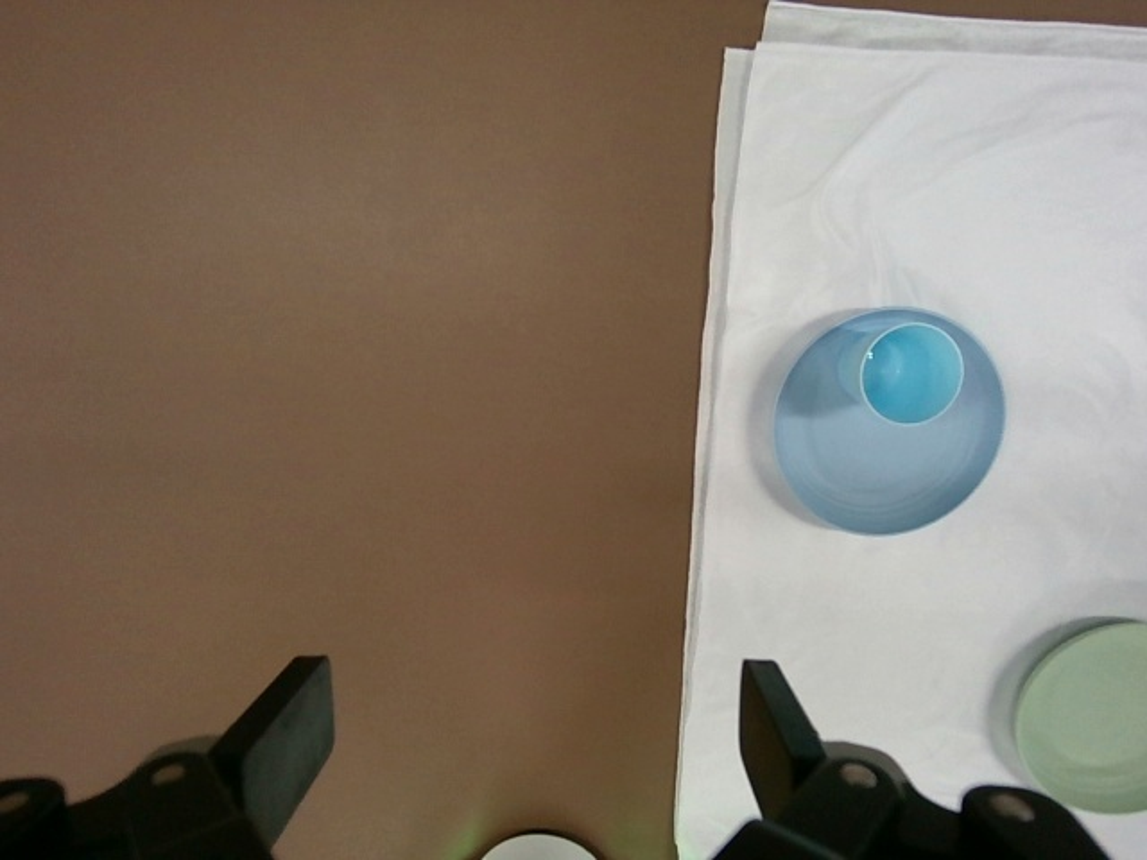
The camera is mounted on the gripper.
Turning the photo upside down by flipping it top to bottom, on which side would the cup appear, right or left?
right
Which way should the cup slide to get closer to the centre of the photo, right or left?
left
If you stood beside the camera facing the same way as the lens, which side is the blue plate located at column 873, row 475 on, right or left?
right
